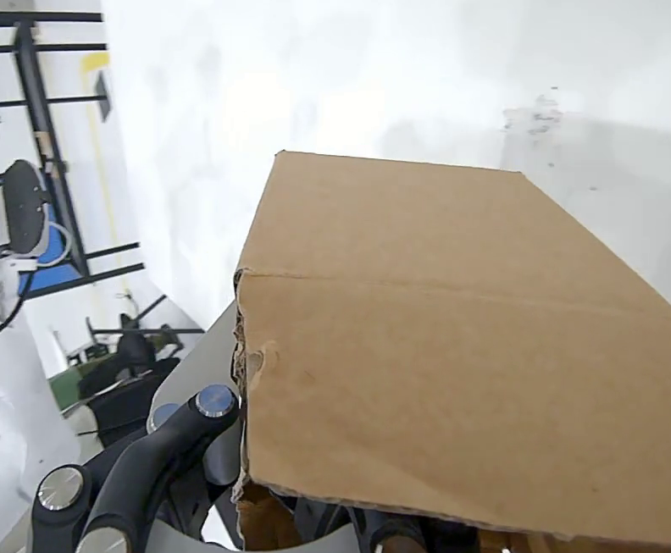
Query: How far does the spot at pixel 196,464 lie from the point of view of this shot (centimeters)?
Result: 8.1 cm
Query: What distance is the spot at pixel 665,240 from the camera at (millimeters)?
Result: 163 mm
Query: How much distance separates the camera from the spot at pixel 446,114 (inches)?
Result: 8.4 in
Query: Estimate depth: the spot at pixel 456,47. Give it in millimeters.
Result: 201 mm
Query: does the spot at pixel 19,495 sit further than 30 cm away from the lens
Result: Yes
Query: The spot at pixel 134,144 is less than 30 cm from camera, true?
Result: No
